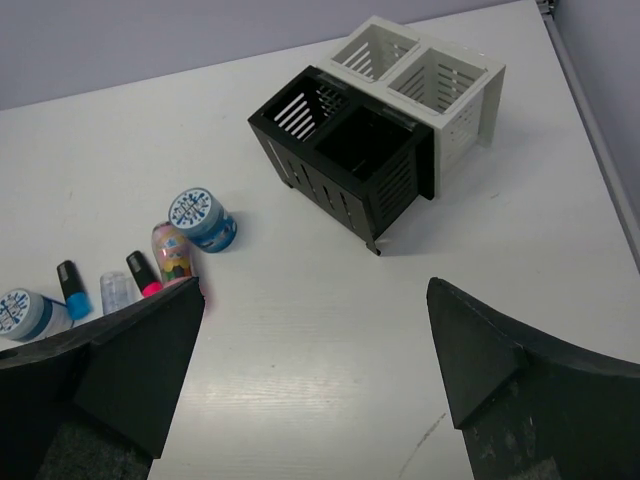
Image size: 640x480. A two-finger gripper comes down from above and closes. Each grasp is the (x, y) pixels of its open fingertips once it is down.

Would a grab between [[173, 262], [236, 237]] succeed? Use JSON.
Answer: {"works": false, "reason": "misses"}

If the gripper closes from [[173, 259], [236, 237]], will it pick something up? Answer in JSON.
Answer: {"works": false, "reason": "slips"}

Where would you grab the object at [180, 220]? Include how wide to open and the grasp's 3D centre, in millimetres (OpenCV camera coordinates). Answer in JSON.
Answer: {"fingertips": [[179, 242], [225, 198]], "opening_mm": 84, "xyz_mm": [-168, -23, 524]}

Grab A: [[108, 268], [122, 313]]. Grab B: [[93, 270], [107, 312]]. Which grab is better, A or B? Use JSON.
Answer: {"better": "A", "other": "slips"}

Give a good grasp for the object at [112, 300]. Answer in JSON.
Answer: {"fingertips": [[99, 300], [123, 284]]}

